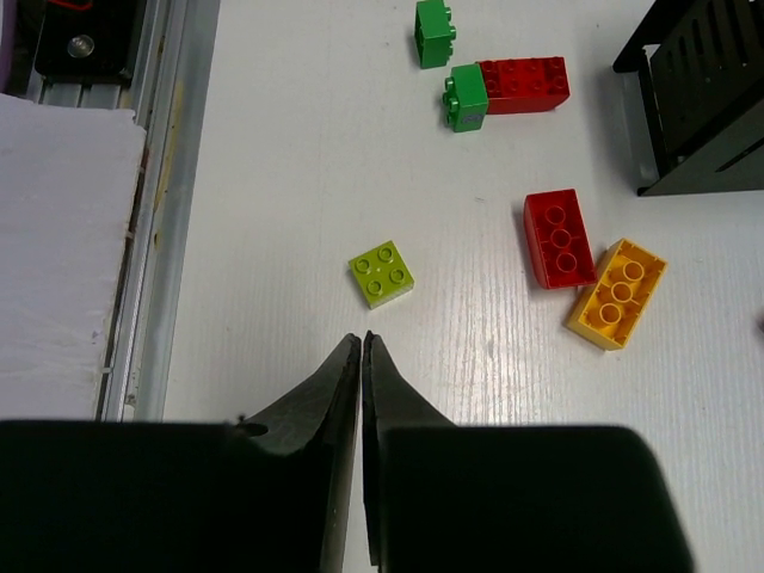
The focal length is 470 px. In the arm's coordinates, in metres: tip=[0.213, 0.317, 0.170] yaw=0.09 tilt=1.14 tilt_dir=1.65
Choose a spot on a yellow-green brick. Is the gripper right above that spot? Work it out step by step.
Yellow-green brick: pixel (382, 273)
Where the gripper would land: (370, 380)
Error right in the image ≈ 0.007 m
Error up in the image ≈ 0.066 m
Image right, in the arm's axes = (cos(yaw), sin(yaw)) = (cos(0.09), sin(0.09)) = (0.996, 0.090)
Image up, in the arm's axes = (-sin(yaw), cos(yaw)) = (-0.090, 0.996)
Move = error right × image right + error up × image up = 0.007 × (0.996, 0.090) + 0.066 × (-0.090, 0.996) = (0.001, 0.066) m
Target = tip + move = (0.213, 0.317) + (0.001, 0.066) = (0.214, 0.383) m
Distance to move = √(0.001² + 0.066²) = 0.066 m
Lined up (within 0.02 m)? 0.066 ≥ 0.02, so no
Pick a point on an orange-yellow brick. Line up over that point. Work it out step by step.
Orange-yellow brick: pixel (616, 293)
Where the gripper would land: (370, 380)
Error right in the image ≈ 0.156 m
Error up in the image ≈ 0.054 m
Image right, in the arm's axes = (cos(yaw), sin(yaw)) = (cos(0.09), sin(0.09)) = (0.996, 0.090)
Image up, in the arm's axes = (-sin(yaw), cos(yaw)) = (-0.090, 0.996)
Move = error right × image right + error up × image up = 0.156 × (0.996, 0.090) + 0.054 × (-0.090, 0.996) = (0.151, 0.068) m
Target = tip + move = (0.213, 0.317) + (0.151, 0.068) = (0.364, 0.385) m
Distance to move = √(0.151² + 0.068²) = 0.166 m
Lined up to begin with (within 0.02 m)? 0.166 ≥ 0.02, so no
